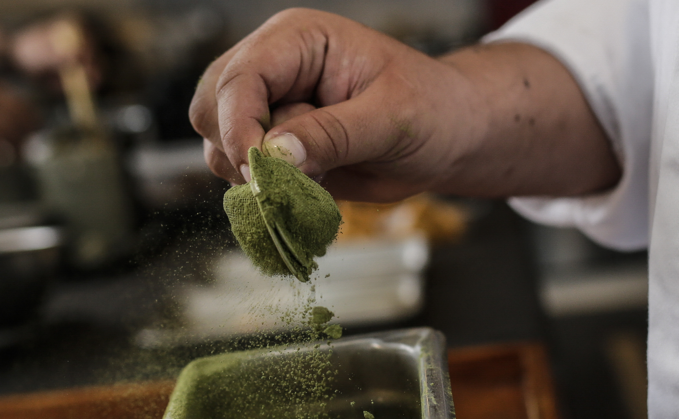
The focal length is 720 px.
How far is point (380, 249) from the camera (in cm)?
54.8
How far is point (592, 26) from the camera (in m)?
0.388
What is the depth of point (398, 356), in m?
0.292
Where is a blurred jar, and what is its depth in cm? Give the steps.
Location: (83, 193)
Edge pixels: (57, 129), (111, 259)
Size in pixels = √((111 − 57)² + (259 − 129)²) = 141 px
True size ≈ 12.5 cm
Depth = focal length × true size ÷ size in pixels = 720 × 12.5 ÷ 141 = 63.8 cm
